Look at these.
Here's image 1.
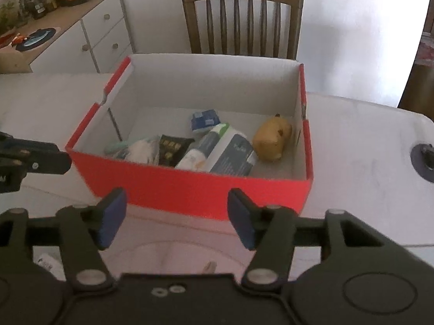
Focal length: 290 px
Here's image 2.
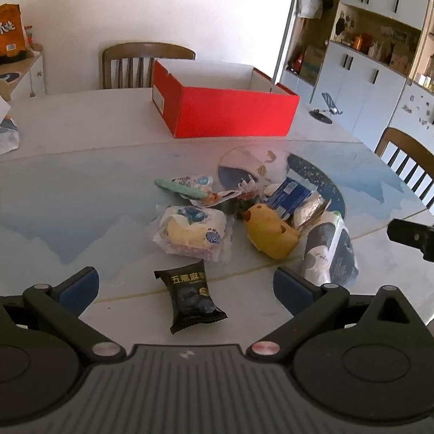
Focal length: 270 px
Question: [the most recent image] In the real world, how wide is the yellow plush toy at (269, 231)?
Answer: Somewhere near 4.7 cm.

